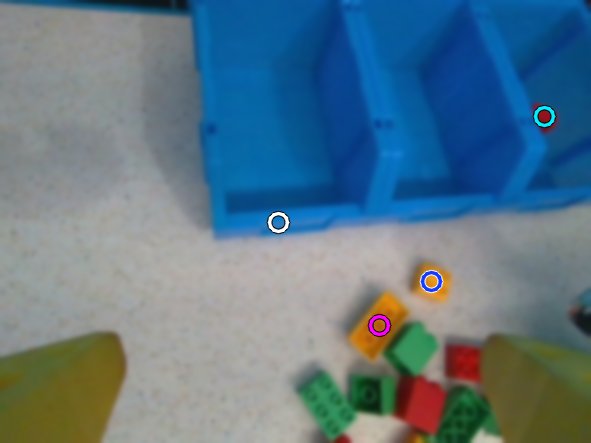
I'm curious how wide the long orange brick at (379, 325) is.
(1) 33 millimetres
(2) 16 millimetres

1

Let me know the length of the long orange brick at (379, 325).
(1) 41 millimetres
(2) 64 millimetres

2

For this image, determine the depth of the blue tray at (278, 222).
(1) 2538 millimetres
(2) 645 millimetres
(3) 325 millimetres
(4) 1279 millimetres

3

